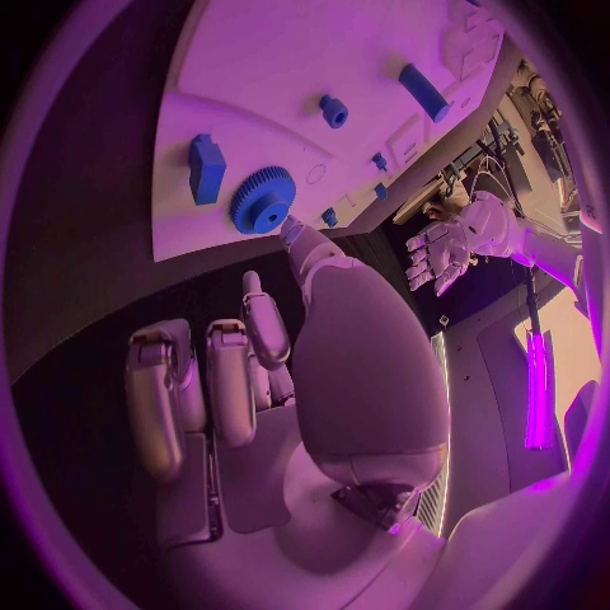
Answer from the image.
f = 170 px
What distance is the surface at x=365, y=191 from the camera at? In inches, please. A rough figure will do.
It's about 10 inches away.
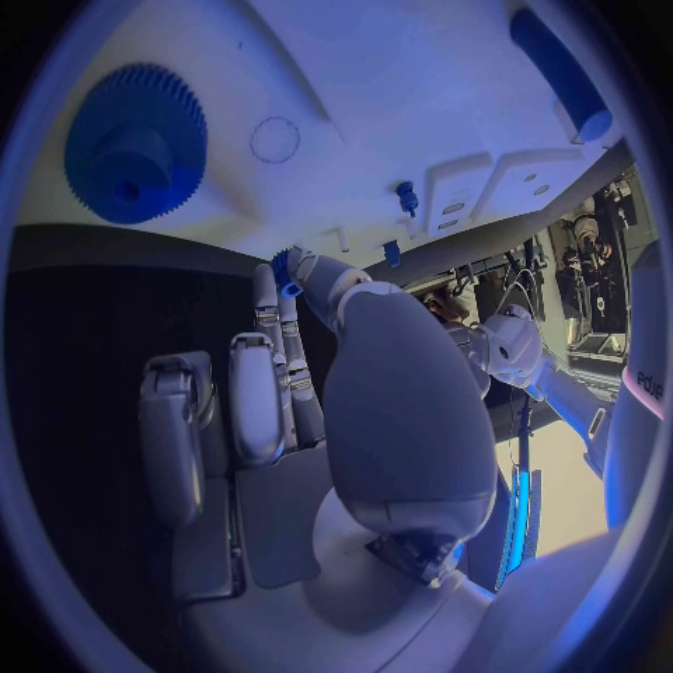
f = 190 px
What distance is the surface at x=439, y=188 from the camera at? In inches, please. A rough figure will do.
It's about 5 inches away.
